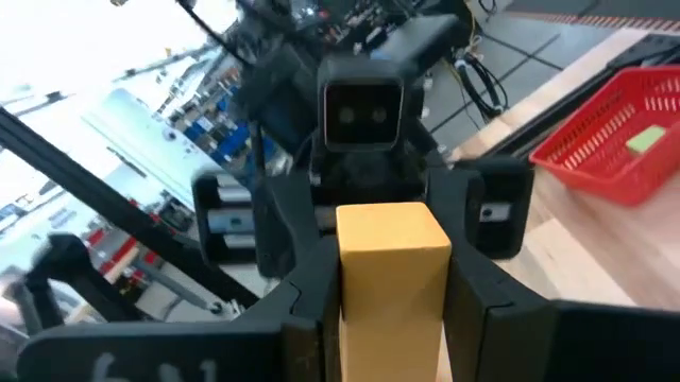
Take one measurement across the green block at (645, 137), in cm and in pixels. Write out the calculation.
Physical size ≈ 3.5 cm
Opposite edges: (631, 150), (659, 126)
Apparent size = √((659 − 631)² + (150 − 126)²) = 37 px
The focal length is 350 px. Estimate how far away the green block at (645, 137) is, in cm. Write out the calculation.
Depth = focal length × physical size ÷ apparent size = 350 × 3.5 ÷ 37 = 33.1 cm
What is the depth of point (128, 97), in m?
3.559
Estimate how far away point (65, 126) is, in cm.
327.0
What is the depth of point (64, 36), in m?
3.004
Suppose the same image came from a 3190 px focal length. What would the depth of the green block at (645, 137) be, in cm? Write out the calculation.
Depth = focal length × physical size ÷ apparent size = 3190 × 3.5 ÷ 37 = 301.8 cm
